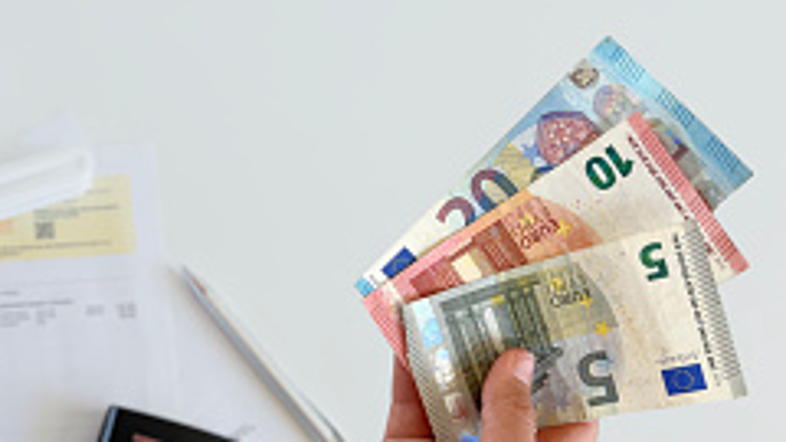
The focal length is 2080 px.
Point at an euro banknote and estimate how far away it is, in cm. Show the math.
Position in the image: (561, 139)
Edges: (358, 283), (686, 106)
Size in the image = sqrt((686 - 358)**2 + (283 - 106)**2) = 373 px
True size ~ 15.8 cm
Distance from the camera = focal length * true size / size in the image = 2080 * 15.8 / 373 = 88.1 cm
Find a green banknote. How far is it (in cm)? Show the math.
Position in the image: (581, 335)
Edges: (411, 361), (722, 312)
Size in the image = sqrt((722 - 411)**2 + (361 - 312)**2) = 315 px
True size ~ 13.0 cm
Distance from the camera = focal length * true size / size in the image = 2080 * 13.0 / 315 = 85.8 cm
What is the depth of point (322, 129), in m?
1.010
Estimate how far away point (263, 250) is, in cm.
99.0
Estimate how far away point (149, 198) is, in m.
0.990
